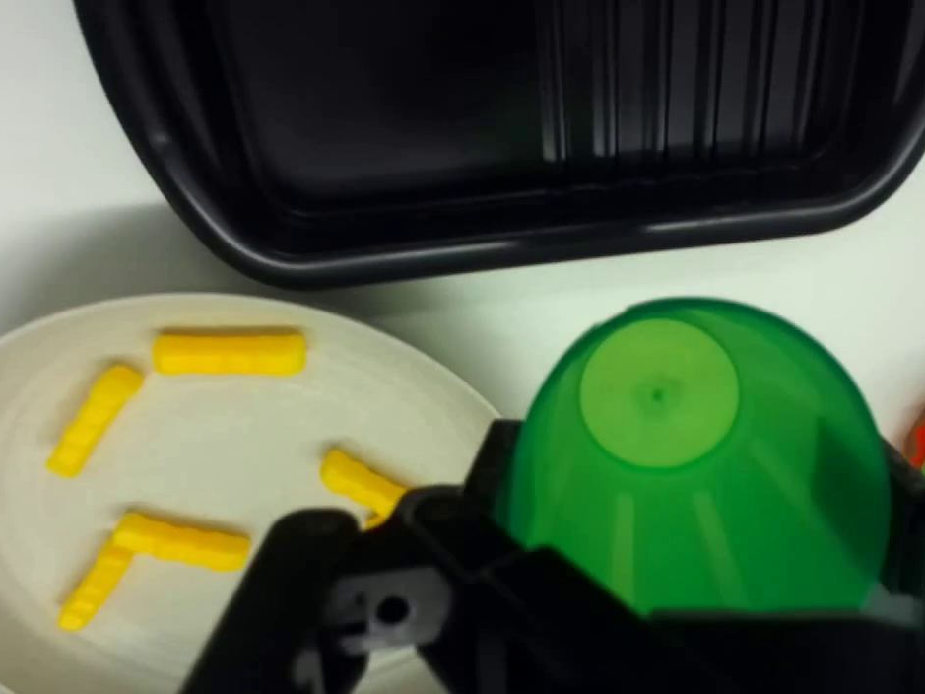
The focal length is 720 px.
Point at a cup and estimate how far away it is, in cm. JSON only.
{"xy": [685, 533], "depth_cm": 16.0}
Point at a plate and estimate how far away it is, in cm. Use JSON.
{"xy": [231, 439], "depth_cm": 29.3}
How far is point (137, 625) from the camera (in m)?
0.34
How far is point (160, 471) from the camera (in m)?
0.30
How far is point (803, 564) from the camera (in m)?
0.15
